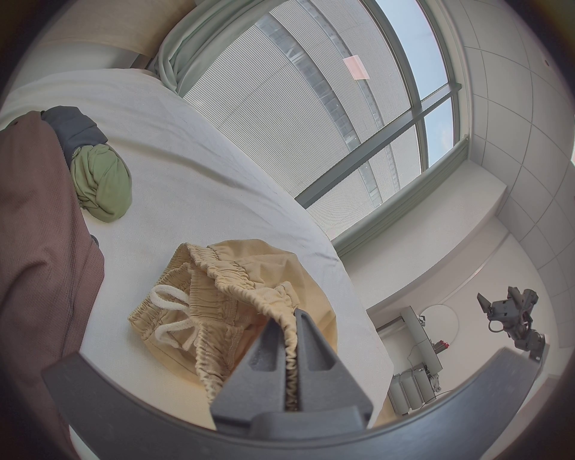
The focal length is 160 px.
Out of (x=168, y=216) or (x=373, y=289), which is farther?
(x=373, y=289)

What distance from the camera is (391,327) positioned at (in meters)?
1.79

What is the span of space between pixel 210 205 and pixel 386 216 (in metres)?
1.98

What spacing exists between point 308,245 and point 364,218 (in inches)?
49.22

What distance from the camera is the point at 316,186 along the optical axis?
1.43 m

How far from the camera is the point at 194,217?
0.29 m

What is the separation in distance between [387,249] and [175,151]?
2.21 meters

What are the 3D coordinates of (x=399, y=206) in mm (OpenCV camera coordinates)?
(1390, -291, 1658)

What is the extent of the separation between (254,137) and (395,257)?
6.630 feet

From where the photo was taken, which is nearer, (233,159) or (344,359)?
(344,359)

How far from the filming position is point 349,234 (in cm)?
177.2

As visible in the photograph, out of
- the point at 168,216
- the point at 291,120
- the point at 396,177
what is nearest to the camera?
the point at 168,216

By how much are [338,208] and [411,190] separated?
3.146 ft

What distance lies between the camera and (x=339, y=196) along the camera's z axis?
1.52 meters

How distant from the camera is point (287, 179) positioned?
1.37 metres

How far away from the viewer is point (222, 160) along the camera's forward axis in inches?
22.40

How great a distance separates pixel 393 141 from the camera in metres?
1.22

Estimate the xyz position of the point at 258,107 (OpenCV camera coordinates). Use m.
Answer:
(-0.202, -0.850, 0.896)

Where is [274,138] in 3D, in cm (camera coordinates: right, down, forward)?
(-10.0, -70.8, 108.8)

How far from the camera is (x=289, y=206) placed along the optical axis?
1024mm

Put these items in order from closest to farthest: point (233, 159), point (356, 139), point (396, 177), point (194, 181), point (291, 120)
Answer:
point (194, 181), point (233, 159), point (291, 120), point (356, 139), point (396, 177)

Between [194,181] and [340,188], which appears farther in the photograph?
[340,188]

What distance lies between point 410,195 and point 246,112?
1.95 m
